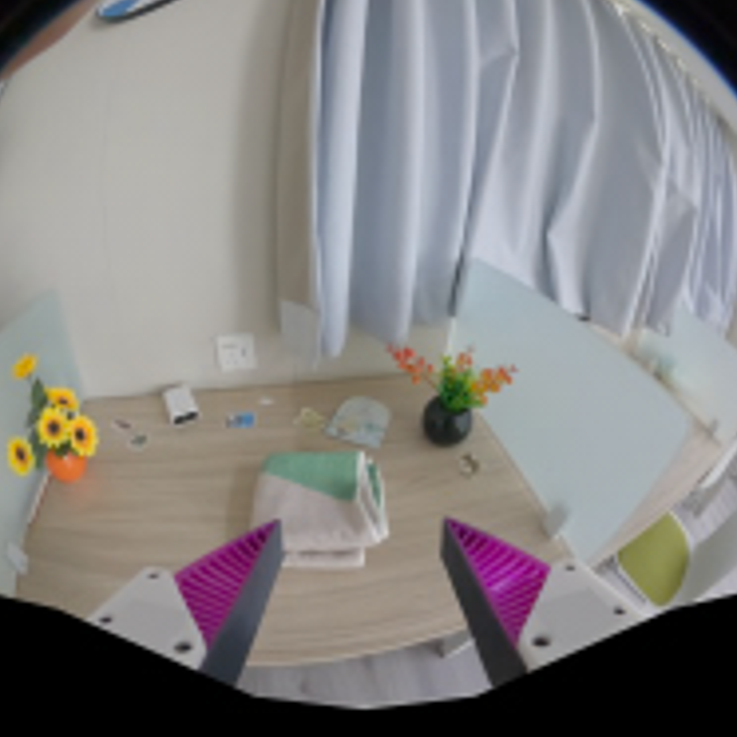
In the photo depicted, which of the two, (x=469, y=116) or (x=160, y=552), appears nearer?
(x=160, y=552)

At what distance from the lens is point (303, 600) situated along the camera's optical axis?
1.282 feet

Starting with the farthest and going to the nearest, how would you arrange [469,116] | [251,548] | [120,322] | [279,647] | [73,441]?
1. [120,322]
2. [469,116]
3. [73,441]
4. [279,647]
5. [251,548]

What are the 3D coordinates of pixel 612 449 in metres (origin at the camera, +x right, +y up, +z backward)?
(0.353, -0.109, -0.398)

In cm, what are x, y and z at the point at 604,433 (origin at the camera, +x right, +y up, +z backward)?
(34.6, -8.8, -41.5)

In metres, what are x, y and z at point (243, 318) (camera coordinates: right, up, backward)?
(-0.270, 0.111, -0.717)

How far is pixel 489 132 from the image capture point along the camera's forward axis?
593 millimetres

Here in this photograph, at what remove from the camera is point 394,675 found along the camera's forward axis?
0.836 metres

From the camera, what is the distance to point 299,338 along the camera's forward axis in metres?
0.624

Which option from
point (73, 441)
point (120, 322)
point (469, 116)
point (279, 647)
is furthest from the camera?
point (120, 322)

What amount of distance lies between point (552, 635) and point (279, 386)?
80.2cm

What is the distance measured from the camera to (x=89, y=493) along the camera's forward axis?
18.16 inches

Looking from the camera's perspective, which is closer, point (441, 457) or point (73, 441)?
point (73, 441)

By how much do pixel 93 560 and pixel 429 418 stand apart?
684mm

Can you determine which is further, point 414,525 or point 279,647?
point 414,525

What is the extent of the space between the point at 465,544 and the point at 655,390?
386mm

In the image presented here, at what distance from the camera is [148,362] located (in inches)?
27.58

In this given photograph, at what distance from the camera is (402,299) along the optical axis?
2.146 ft

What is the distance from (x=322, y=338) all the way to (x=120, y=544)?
521 millimetres

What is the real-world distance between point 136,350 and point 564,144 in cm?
125.7

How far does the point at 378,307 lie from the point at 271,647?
0.616 meters

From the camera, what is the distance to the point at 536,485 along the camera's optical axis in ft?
1.876

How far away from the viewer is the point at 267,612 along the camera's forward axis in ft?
1.202
